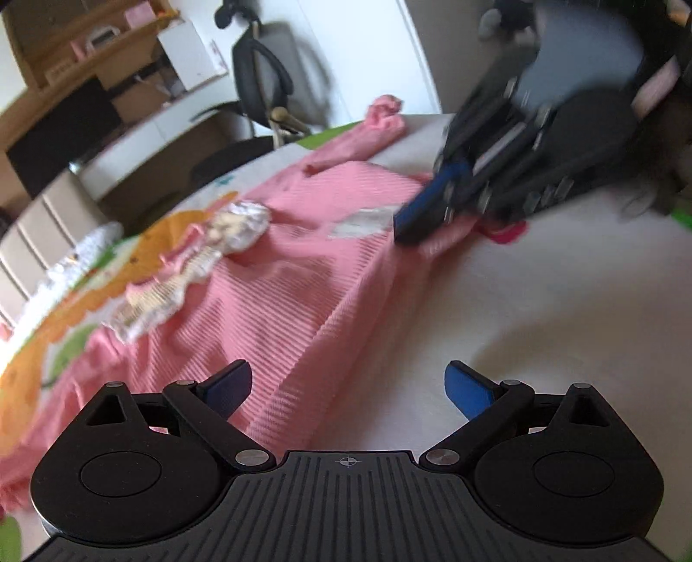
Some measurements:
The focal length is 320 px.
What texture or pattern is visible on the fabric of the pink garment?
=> Fine ribbed lines
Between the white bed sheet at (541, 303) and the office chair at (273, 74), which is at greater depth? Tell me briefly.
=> The office chair, I'd say.
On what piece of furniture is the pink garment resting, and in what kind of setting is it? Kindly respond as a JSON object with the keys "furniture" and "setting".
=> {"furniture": "bed", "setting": "indoor bedroom"}
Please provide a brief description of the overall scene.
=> A pink garment with pale, lace-like trim is spread out on a bed with a white, colourfully patterned cover. A black gripper is positioned at the garment from the upper right, while the two fingers of another gripper are visible in the foreground. An office chair, a desk and shelves appear in the background.
